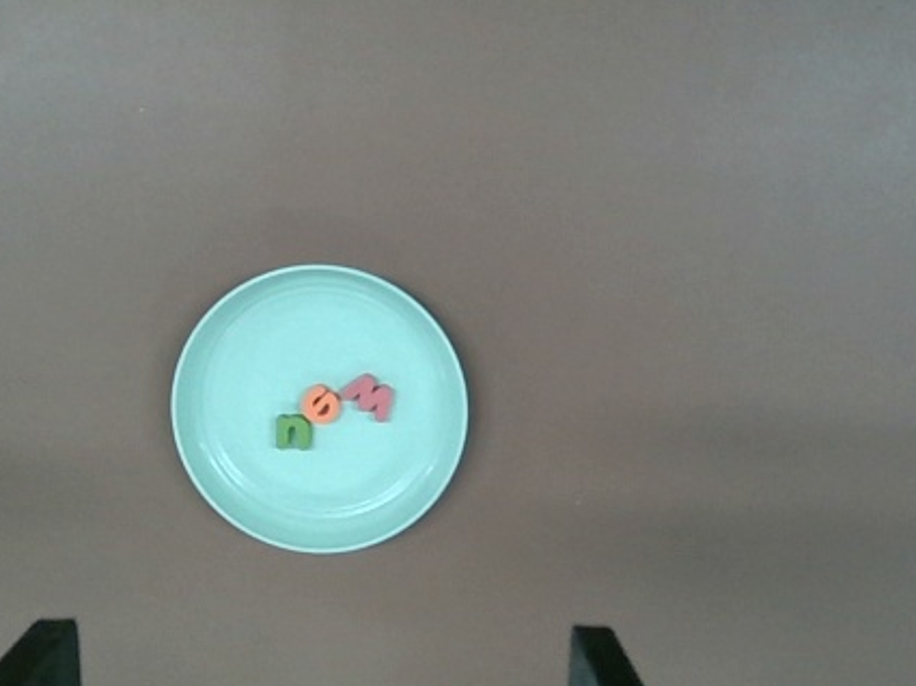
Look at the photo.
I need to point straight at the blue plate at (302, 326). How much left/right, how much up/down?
4.2 cm to the left, 2.2 cm up

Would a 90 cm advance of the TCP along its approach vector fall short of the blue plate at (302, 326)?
no

